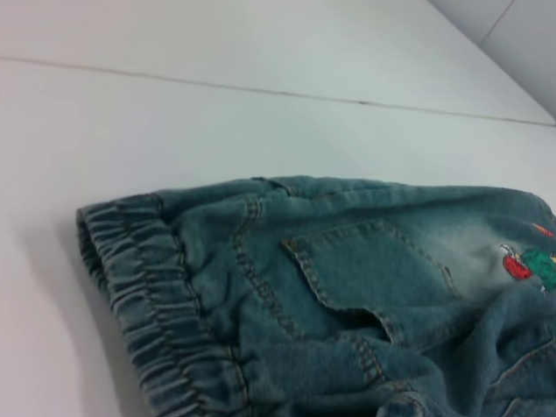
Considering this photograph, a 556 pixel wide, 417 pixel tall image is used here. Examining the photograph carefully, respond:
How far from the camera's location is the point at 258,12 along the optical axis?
24.18 inches

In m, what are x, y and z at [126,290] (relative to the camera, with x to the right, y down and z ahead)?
(-0.074, 0.040, 0.259)

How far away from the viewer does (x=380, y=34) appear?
0.765 metres

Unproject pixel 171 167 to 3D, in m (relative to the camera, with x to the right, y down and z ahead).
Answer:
(-0.071, -0.027, 0.354)

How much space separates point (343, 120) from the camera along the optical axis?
51.9 centimetres

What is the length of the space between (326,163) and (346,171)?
0.77 inches

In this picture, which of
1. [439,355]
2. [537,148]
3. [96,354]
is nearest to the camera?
[96,354]

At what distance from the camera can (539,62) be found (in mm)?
909

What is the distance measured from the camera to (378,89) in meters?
0.614

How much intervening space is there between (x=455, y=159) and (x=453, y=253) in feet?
0.594

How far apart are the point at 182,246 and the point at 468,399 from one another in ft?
0.562

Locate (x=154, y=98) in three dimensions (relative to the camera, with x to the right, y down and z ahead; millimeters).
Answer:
(-92, -82, 399)

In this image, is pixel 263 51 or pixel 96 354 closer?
pixel 96 354

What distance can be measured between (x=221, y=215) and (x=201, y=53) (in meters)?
0.236

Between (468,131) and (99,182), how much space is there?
478 millimetres

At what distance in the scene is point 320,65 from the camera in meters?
0.586

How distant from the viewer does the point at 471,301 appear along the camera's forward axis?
15.06 inches

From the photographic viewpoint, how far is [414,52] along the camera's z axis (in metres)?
0.779

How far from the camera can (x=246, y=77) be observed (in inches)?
19.26

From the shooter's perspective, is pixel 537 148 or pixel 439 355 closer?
pixel 439 355

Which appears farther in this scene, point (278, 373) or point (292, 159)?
point (292, 159)

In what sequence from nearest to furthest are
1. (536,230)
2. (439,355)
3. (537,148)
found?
(439,355) < (536,230) < (537,148)

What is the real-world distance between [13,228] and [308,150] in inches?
9.79
